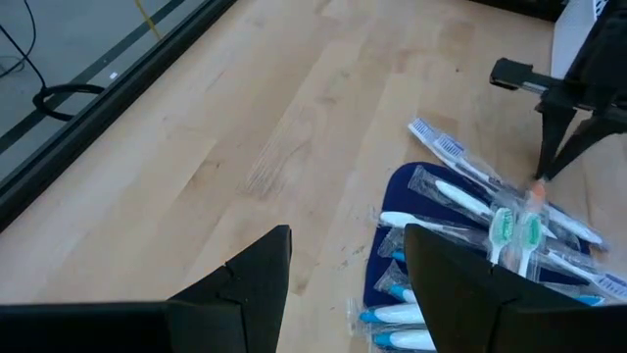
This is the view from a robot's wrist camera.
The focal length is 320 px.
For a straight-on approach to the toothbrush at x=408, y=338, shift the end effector 57 mm to the right and 134 mm down.
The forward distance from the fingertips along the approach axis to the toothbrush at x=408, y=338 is 82 mm.
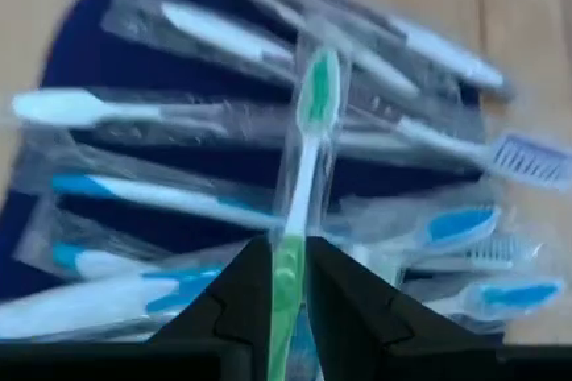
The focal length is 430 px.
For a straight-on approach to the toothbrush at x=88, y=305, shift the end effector 60 mm to the left and 30 mm down.
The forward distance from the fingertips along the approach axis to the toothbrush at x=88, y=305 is 17 mm.
